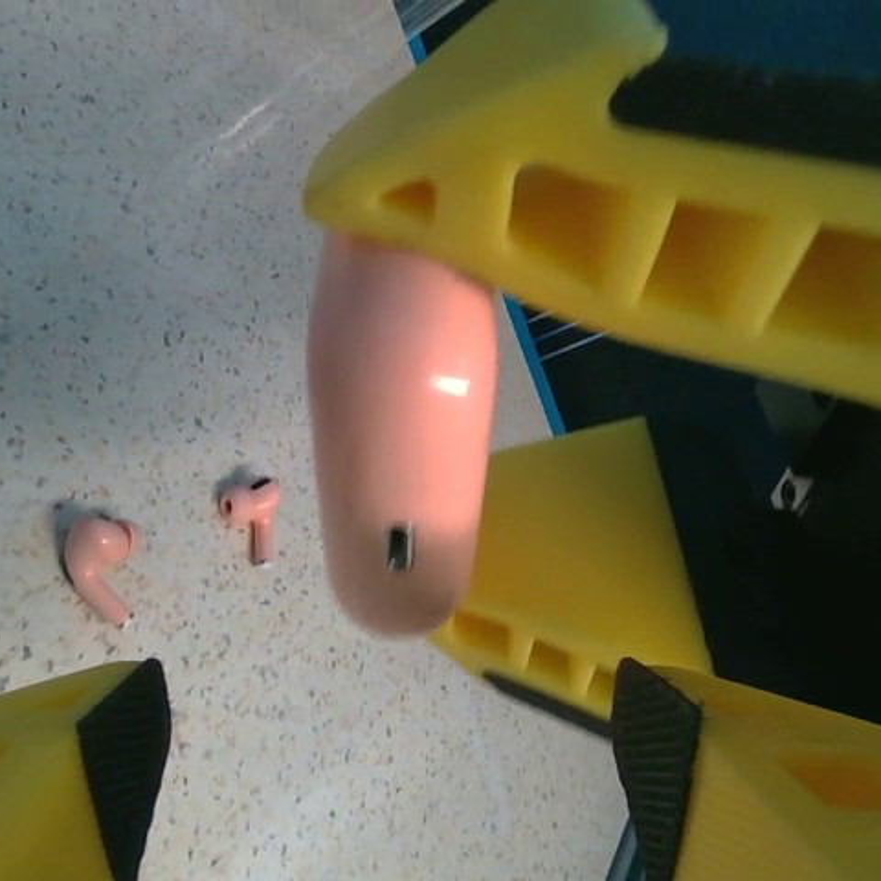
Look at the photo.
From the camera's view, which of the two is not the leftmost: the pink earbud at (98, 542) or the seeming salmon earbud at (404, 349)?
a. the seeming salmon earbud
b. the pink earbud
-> a.
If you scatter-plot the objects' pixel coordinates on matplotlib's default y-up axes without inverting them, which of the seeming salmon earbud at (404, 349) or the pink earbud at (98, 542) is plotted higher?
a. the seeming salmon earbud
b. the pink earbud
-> b.
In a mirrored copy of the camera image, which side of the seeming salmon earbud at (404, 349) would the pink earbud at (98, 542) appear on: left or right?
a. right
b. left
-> a.
